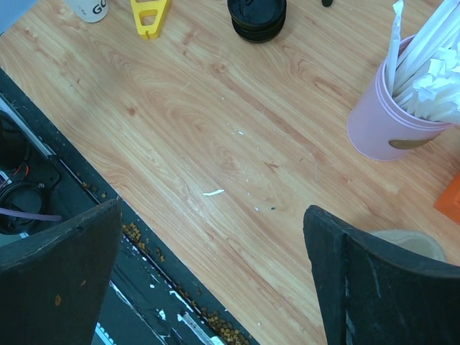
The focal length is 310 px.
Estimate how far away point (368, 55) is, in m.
0.504
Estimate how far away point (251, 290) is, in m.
0.450
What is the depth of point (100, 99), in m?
0.559
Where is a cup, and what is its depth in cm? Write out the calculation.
Position in the image: (387, 132)
Edges: (361, 96), (416, 147)
Size in the image = sqrt((416 - 361)**2 + (147 - 96)**2) = 75 px
Actual size ~ 9.3 cm
Distance = focal length * actual size / size in the image = 310 * 9.3 / 75 = 38.4 cm
